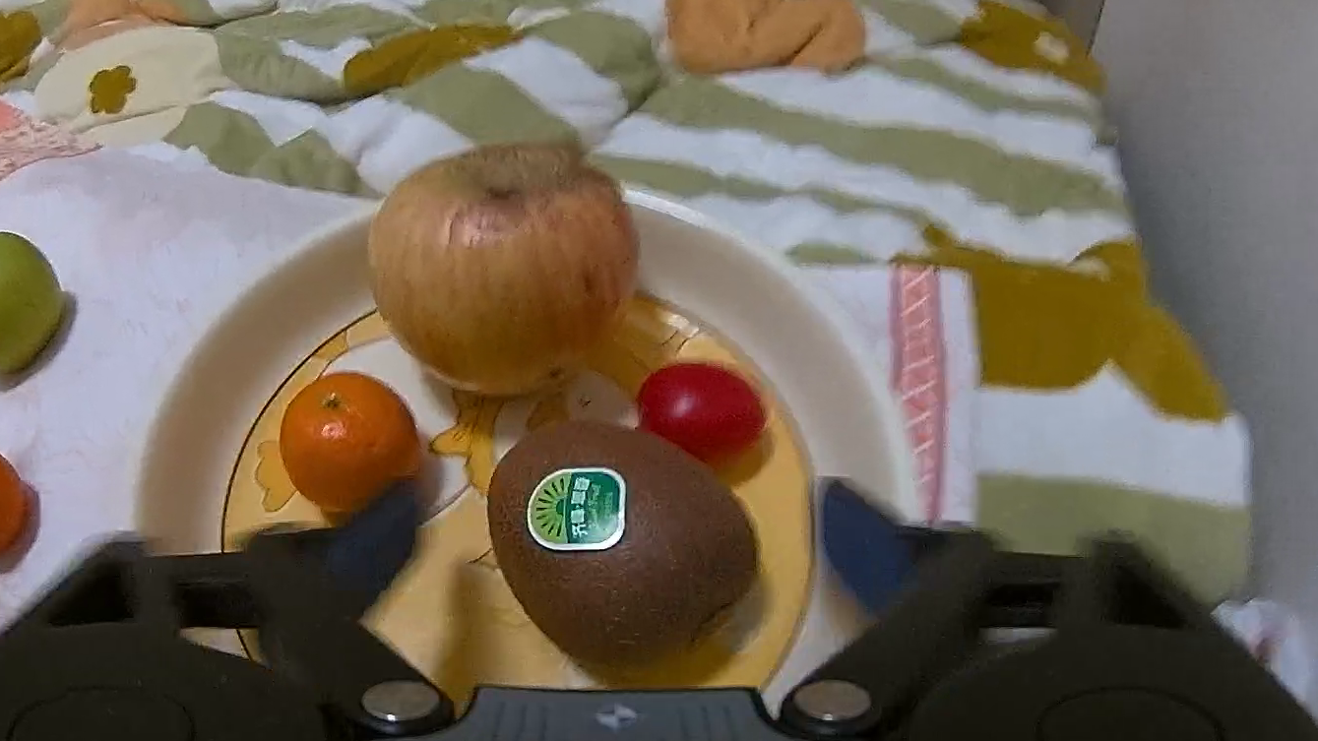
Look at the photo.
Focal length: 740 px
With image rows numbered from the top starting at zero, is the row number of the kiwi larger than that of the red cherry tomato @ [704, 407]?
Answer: yes
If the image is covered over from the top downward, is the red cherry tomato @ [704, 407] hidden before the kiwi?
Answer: yes
